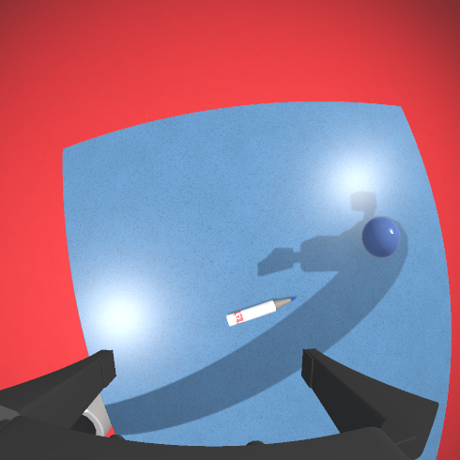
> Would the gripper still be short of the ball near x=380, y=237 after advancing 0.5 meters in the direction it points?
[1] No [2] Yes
[1] No
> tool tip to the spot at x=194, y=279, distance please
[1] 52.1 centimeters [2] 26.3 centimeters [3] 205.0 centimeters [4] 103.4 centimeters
[2] 26.3 centimeters
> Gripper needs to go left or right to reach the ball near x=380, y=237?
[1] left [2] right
[2] right
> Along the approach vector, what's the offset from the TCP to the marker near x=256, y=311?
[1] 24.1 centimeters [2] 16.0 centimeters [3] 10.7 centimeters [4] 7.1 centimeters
[1] 24.1 centimeters
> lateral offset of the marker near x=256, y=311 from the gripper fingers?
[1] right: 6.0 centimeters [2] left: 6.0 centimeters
[1] right: 6.0 centimeters
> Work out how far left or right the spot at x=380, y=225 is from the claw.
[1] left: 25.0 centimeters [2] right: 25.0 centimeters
[2] right: 25.0 centimeters
